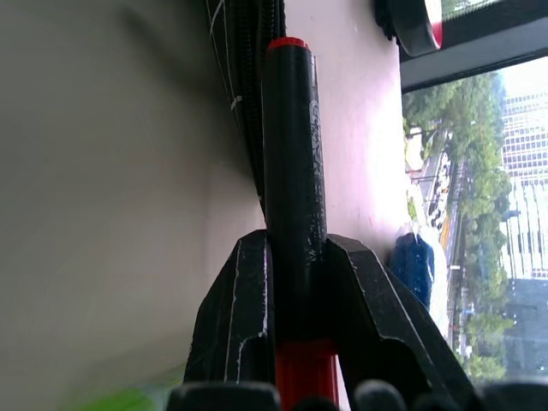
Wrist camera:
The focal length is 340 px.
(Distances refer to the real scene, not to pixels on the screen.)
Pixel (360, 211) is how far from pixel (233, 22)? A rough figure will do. around 34 centimeters
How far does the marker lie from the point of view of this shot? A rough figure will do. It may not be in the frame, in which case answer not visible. around 9 centimeters
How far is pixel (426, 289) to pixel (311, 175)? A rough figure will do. around 38 centimeters
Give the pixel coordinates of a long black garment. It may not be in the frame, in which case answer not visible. not visible
